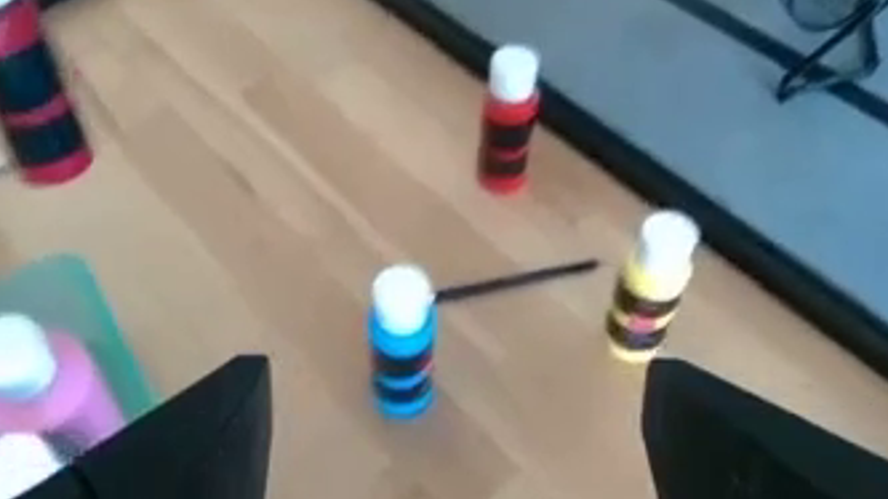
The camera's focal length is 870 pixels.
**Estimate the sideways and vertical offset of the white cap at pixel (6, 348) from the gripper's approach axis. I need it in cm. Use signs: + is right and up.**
(-15.0, -9.0)

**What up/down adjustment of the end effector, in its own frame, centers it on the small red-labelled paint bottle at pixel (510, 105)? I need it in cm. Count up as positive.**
-4.7

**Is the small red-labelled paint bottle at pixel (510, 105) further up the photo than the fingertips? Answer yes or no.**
yes

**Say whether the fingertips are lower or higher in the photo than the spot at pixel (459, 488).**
higher

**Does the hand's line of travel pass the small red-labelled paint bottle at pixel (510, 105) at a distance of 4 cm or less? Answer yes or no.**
no

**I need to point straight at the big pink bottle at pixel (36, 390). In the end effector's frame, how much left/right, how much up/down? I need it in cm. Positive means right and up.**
(-14.0, -10.6)

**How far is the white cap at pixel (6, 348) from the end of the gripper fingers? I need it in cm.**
25.6

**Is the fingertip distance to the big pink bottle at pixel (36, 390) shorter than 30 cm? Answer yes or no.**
yes

